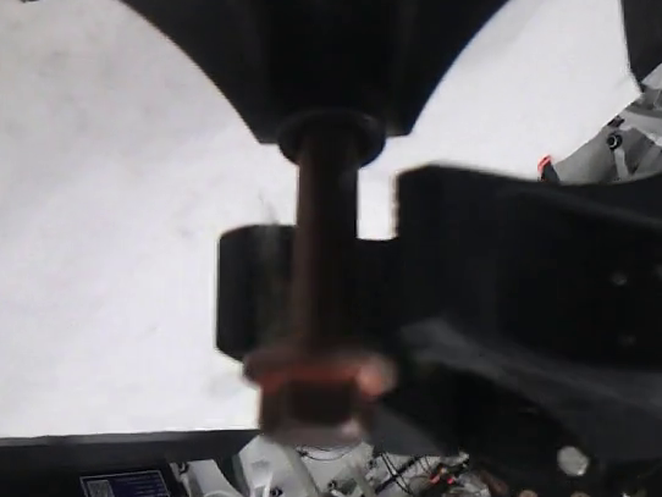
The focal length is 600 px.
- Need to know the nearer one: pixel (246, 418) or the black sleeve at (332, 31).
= black sleeve at (332, 31)
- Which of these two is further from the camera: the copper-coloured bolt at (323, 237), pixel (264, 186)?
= pixel (264, 186)
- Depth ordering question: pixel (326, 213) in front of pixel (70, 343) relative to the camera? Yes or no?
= yes
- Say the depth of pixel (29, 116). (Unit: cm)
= 30.4
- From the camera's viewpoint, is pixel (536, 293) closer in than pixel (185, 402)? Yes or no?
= yes
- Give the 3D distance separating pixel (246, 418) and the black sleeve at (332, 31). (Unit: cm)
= 66.6
